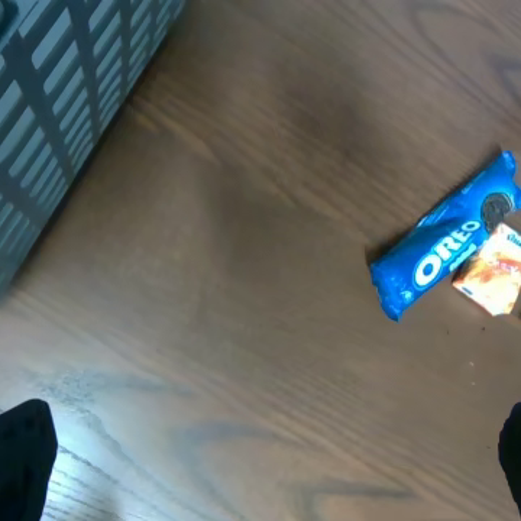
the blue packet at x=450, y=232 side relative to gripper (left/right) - Right
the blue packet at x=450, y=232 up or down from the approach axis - Down
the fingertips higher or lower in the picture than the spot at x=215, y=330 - Lower
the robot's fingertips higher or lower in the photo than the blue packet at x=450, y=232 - Lower
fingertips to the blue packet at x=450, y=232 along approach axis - 31.1 centimeters
